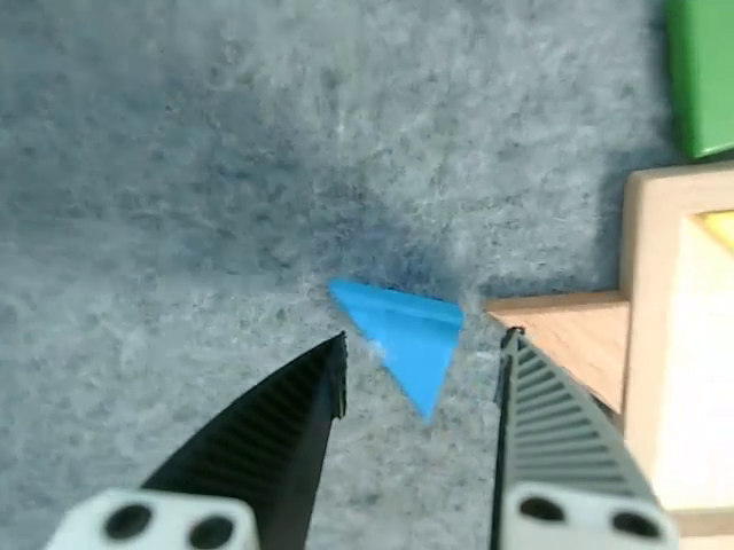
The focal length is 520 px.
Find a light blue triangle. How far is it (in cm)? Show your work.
Location: (404, 332)
Endpoints: (380, 350), (445, 301)
Apparent size = sqrt((445 - 380)^2 + (350 - 301)^2) = 81 px
True size ≈ 2.2 cm
Depth = focal length * true size / apparent size = 520 * 2.2 / 81 = 14.1 cm
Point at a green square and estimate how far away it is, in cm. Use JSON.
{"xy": [702, 75], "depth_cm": 10.7}
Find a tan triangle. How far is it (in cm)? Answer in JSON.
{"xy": [568, 322], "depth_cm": 13.0}
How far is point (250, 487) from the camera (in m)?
0.083
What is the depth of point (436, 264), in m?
0.133
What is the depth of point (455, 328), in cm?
13.2
